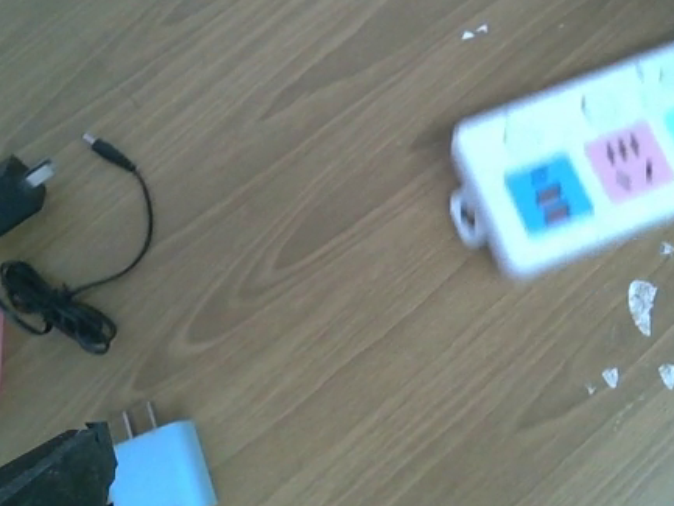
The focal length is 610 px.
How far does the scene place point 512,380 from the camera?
11.55 inches

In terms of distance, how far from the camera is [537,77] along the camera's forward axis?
32.9cm

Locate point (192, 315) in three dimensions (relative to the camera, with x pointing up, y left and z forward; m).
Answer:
(-0.033, 0.076, 0.329)

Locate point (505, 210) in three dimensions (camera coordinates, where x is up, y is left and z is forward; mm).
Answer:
(20, -78, 279)

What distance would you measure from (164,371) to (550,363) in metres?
0.196

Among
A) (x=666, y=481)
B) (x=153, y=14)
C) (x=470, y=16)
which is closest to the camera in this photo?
(x=666, y=481)

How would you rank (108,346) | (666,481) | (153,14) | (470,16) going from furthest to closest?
1. (153,14)
2. (470,16)
3. (108,346)
4. (666,481)

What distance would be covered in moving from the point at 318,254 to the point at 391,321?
0.053m

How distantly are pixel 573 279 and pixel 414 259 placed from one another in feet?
0.266

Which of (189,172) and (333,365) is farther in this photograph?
(189,172)

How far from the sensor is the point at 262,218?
33.6 cm

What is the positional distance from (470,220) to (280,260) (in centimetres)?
10.2

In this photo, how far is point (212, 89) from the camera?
1.183 ft

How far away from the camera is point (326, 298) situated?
0.319 meters

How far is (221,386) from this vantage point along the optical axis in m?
0.317

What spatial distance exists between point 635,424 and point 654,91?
0.161 meters

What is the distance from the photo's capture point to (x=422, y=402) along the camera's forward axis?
0.979ft

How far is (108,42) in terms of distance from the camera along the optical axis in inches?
14.97

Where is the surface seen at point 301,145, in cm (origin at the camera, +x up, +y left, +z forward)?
(6.0, 1.9, 34.3)

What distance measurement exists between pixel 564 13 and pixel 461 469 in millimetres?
255

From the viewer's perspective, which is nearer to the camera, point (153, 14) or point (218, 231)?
point (218, 231)

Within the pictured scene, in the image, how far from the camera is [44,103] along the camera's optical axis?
1.236 ft
